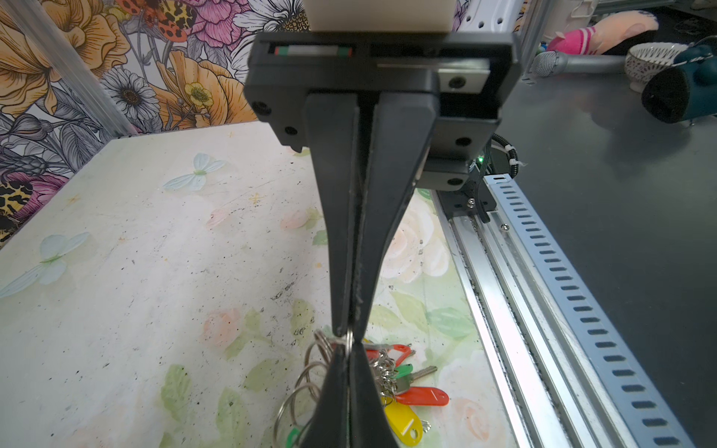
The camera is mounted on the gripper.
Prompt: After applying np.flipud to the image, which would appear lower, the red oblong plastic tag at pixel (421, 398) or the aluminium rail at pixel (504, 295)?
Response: the aluminium rail

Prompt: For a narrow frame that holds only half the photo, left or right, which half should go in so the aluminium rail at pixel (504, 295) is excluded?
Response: left

